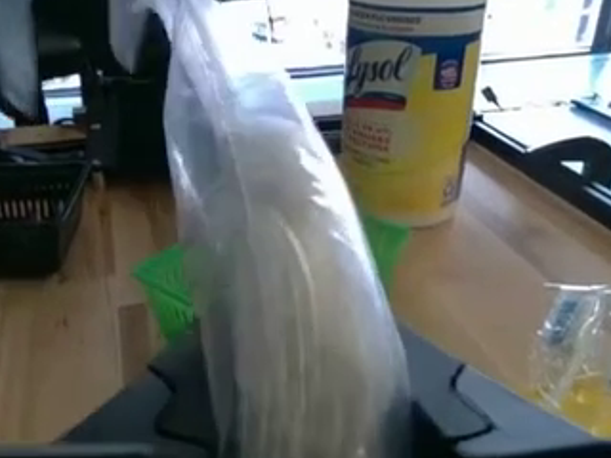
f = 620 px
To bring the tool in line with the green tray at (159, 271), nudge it left.
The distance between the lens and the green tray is 379 millimetres.
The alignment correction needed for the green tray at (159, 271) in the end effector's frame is 57 millimetres to the left and 115 millimetres down.
